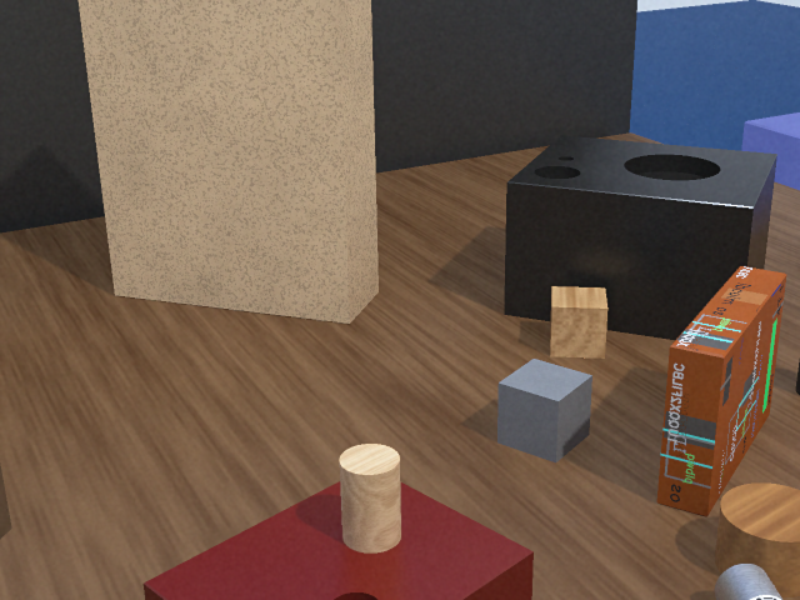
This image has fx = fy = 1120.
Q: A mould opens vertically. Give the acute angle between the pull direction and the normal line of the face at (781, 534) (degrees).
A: 0 deg.
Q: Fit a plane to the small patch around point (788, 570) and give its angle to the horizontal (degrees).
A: 90 deg.
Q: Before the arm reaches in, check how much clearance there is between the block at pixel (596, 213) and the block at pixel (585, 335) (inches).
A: 0.3 inches.
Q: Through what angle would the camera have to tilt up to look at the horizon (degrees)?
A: 23 deg.
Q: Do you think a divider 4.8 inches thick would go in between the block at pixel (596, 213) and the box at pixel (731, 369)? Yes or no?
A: No.
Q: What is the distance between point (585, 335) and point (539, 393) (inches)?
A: 3.9 inches.
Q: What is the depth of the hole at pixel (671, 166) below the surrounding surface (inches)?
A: 0.4 inches.
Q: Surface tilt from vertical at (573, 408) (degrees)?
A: 0 deg.
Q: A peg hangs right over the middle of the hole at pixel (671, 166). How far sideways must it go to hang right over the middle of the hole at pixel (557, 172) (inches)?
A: 2.5 inches.
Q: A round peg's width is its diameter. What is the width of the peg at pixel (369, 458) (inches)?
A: 0.7 inches.
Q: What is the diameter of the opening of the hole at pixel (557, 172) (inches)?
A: 1.0 inches.
